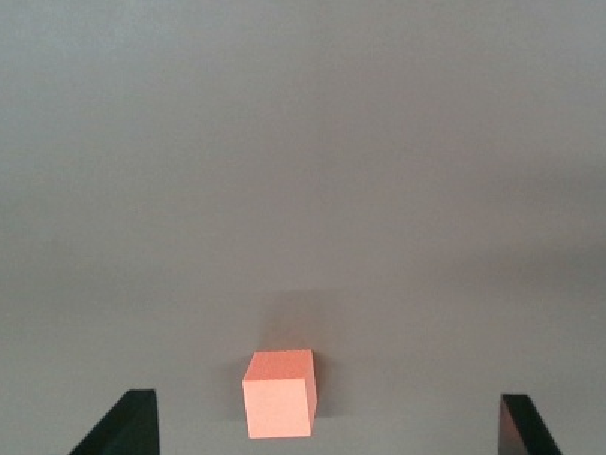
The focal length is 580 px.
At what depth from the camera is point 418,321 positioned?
59.2cm

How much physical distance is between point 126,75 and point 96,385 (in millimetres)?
330

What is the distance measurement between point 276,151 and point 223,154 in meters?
0.051

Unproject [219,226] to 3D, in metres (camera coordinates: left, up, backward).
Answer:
(0.081, 0.001, -0.588)

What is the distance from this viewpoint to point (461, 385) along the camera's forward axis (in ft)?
1.992

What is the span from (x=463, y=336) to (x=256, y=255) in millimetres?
227

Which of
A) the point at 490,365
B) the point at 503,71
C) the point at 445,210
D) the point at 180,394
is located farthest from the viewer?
the point at 180,394

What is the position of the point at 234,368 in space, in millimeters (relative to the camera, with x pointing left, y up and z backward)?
(71, -148, -632)

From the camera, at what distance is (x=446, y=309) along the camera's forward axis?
1.918 feet

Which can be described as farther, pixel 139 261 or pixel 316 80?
pixel 139 261

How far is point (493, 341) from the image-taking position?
23.19 inches

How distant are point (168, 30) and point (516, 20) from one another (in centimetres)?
31.9

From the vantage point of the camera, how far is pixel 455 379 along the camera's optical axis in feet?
1.987

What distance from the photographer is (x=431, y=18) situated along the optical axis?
1.661 feet

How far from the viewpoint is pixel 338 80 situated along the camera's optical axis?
53.2 centimetres

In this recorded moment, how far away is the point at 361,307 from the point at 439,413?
0.148 meters

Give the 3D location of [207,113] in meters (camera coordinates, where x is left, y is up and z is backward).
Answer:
(0.090, 0.109, -0.557)

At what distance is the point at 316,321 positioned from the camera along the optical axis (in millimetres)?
605

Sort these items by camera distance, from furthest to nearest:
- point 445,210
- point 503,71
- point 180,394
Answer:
point 180,394, point 445,210, point 503,71

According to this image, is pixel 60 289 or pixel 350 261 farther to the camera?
pixel 60 289

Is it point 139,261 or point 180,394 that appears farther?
point 180,394

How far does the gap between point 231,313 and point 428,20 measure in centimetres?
34.9

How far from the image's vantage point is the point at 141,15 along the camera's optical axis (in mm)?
538
